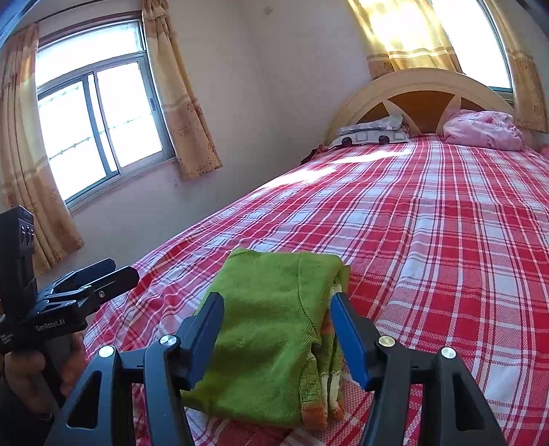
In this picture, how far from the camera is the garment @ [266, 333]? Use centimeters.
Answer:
Somewhere near 22.5 cm.
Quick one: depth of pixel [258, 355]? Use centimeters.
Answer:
The depth is 20.7 cm.
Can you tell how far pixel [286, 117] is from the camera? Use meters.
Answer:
It's 2.168 m away.
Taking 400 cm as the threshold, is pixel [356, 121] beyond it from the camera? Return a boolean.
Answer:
False
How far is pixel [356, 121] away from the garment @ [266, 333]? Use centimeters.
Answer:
Around 190.5 cm.
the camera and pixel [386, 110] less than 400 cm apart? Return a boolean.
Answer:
True
